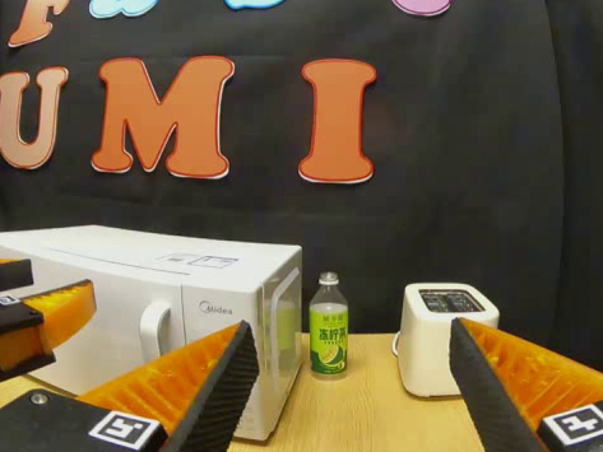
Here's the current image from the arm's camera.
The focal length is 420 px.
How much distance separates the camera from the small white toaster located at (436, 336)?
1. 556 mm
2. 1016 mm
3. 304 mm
1
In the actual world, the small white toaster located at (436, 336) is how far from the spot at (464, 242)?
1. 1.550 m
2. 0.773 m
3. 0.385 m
3
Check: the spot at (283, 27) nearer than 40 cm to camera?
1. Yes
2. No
2
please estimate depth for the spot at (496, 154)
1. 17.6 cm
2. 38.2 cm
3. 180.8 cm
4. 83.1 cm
4
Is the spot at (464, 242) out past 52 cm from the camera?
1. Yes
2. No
1
